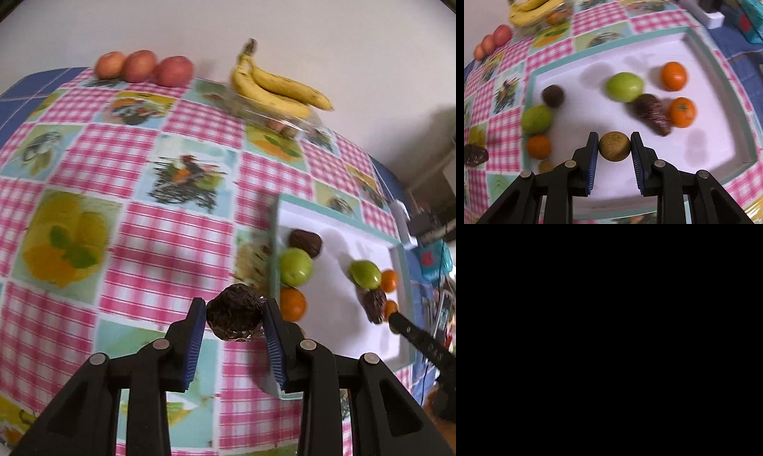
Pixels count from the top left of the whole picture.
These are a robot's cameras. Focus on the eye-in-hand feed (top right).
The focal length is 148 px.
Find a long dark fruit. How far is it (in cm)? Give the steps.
Pixel: (652, 117)
Edge pixels: (637, 97), (670, 131)
Apparent size = √((670 - 637)² + (131 - 97)²) = 47 px
Physical size ≈ 5.5 cm
Depth = focal length × physical size / apparent size = 148 × 5.5 / 47 = 17.3 cm
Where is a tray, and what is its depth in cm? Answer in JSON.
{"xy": [661, 46], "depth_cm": 23.3}
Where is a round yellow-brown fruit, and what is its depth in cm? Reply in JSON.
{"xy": [614, 146], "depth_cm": 11.2}
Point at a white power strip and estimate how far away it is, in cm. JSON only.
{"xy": [702, 10], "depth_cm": 22.7}
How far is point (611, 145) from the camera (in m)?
0.112
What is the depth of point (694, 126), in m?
0.166
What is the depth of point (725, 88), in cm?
16.1
